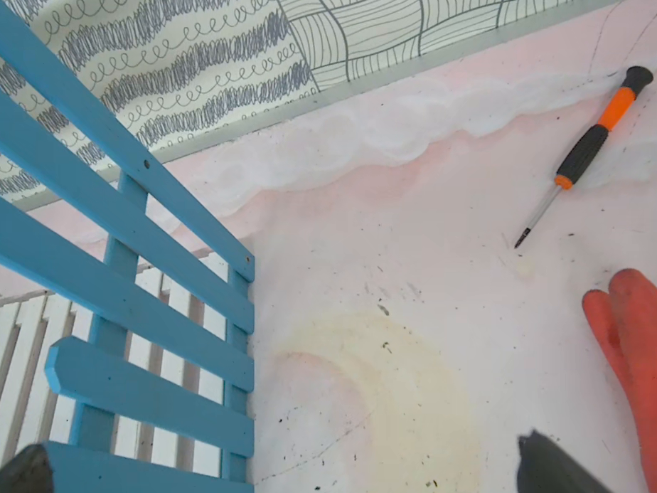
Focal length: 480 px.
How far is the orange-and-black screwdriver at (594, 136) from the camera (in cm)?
31.0
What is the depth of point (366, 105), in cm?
41.9
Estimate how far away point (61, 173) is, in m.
0.21
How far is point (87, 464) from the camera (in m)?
0.18
